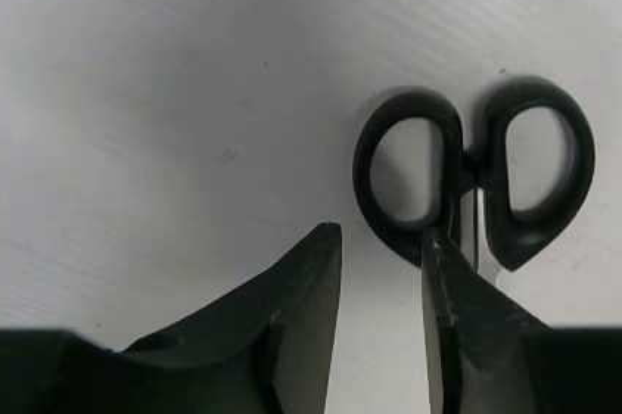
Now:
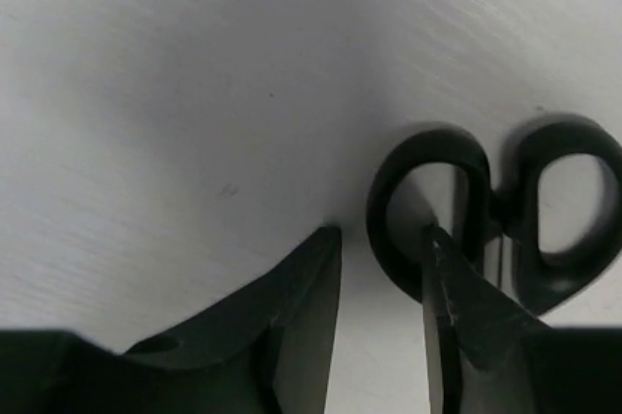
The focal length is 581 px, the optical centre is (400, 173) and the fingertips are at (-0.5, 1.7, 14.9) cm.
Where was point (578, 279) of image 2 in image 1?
[546, 232]
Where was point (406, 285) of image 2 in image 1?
[391, 240]
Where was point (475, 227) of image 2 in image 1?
[451, 181]
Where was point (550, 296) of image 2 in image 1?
[522, 250]
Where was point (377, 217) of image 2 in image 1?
[362, 176]
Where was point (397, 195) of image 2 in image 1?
[379, 152]
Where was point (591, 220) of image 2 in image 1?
[555, 176]
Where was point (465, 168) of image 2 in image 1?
[439, 124]
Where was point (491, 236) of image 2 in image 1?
[465, 189]
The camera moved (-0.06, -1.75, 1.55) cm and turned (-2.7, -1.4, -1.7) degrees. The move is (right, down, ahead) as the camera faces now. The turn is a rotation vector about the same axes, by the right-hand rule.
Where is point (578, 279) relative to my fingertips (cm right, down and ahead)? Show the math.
In image 1: (546, 232)
Lens distortion: small
Without the rotation = (546, 232) rotated by (2.7, 1.4, 1.7) degrees = (559, 209)
Shift in y = 209 - 279 = -70 px
Pixels from centre = 209 - 173 = 36 px
Depth = (focal length * move down - pixels from centre * move ahead) / shift = (581 * (-1.75) - 36 * 1.55) / (-70) = (-1016.75 - 55.8) / (-70) = -1072.55 / (-70) = 15.3 cm
Right of the camera = (x - centre x) * depth / focal length = (578 - 400) * 15.3 / 581 = 4.7 cm
Down from the camera = (y - centre y) * depth / focal length = (279 - 173) * 15.3 / 581 = 2.8 cm
From the fingertips = (right, down, depth) - fingertips = (4.7, 2.8, 15.3) - (-0.5, 1.7, 14.9) = (5.2, 1.1, 0.4) cm
Would the fingertips close on that exact spot? no
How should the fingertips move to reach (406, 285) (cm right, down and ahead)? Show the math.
In image 1: (391, 240)
Lens distortion: small
Without the rotation = (391, 240) rotated by (2.7, 1.4, 1.7) degrees = (404, 212)
Shift in y = 212 - 285 = -73 px
Pixels from centre = 212 - 173 = 39 px
Depth = (focal length * move down - pixels from centre * move ahead) / shift = (581 * (-1.75) - 39 * 1.55) / (-73) = (-1016.75 - 60.45) / (-73) = -1077.2 / (-73) = 14.8 cm
Right of the camera = (x - centre x) * depth / focal length = (406 - 400) * 14.8 / 581 = 0.2 cm
Down from the camera = (y - centre y) * depth / focal length = (285 - 173) * 14.8 / 581 = 2.9 cm
From the fingertips = (right, down, depth) - fingertips = (0.2, 2.9, 14.8) - (-0.5, 1.7, 14.9) = (0.7, 1.2, -0.1) cm
Would the fingertips close on that exact spot? yes
